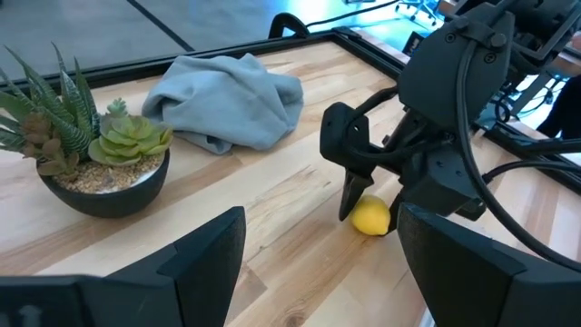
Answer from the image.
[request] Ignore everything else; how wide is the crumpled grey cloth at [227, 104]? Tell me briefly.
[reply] 196 millimetres wide.
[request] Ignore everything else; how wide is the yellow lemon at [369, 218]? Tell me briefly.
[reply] 45 millimetres wide.
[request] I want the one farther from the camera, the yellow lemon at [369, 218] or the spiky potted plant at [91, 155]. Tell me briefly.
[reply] Probably the yellow lemon.
